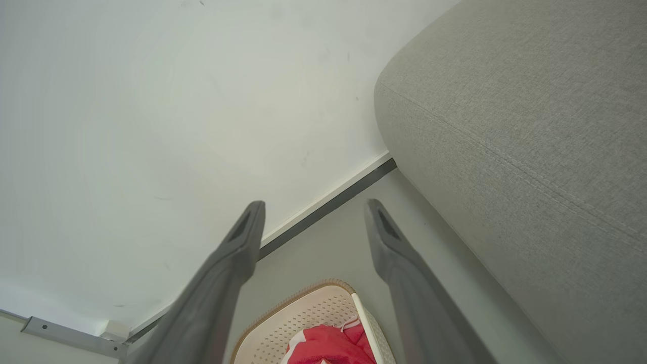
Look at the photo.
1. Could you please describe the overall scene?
The photograph shows a tilted view of a room corner between a pale wall and a piece of upholstered furniture. Two gripper fingers extend into the view from the bottom, and a container holding fabric rests on the floor between them.
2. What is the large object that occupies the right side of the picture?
It appears to be a piece of upholstered furniture, such as a sofa, covered in fabric.
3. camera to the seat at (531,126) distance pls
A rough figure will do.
208 millimeters
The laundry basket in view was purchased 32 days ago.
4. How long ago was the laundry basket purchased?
32 days ago.
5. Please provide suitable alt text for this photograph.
A robotic gripper is positioned above a floor near a white wall, with a basket and upholstered furniture in view.
